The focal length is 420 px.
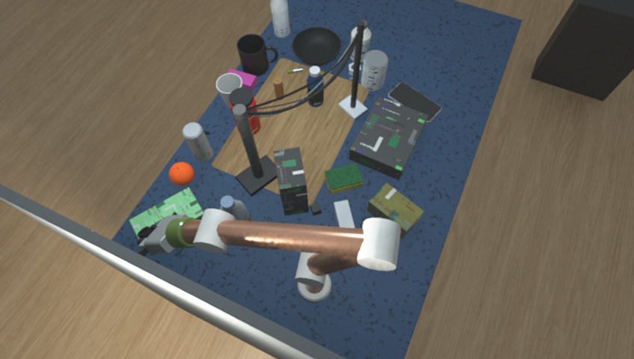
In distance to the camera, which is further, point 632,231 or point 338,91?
point 632,231

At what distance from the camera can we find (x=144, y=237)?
3.001ft

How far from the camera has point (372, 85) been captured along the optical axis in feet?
4.271

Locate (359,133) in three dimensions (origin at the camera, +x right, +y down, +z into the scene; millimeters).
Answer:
(123, -131, 1189)

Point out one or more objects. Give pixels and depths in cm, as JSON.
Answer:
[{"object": "cylinder", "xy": [278, 87], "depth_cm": 126.2}, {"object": "block", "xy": [343, 214], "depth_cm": 109.7}, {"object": "box", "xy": [395, 209], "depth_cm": 107.4}, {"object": "can", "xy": [374, 69], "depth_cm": 123.9}]

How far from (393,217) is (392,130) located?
27.0 cm

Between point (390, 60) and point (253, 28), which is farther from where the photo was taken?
point (253, 28)

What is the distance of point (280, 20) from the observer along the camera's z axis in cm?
138.0

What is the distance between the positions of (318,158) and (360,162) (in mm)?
125

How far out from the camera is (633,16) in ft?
6.002

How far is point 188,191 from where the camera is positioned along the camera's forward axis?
3.635 ft

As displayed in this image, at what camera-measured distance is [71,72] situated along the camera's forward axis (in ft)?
7.883

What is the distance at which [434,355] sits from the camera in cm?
168.1

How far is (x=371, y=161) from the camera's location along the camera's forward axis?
1165 millimetres

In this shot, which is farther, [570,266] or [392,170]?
[570,266]

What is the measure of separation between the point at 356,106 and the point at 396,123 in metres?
0.148

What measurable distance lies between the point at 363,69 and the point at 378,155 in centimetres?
29.6

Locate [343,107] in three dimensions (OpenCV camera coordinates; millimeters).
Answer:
(82, -222, 1283)
